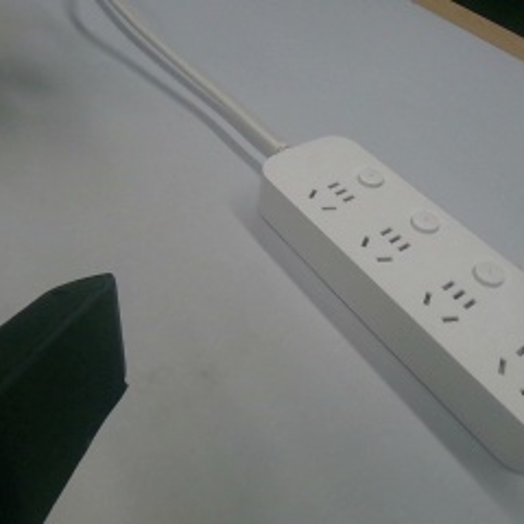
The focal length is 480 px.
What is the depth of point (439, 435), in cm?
20.4
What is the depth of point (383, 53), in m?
0.445
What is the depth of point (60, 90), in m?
0.354
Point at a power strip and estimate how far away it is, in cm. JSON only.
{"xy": [450, 306], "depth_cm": 21.0}
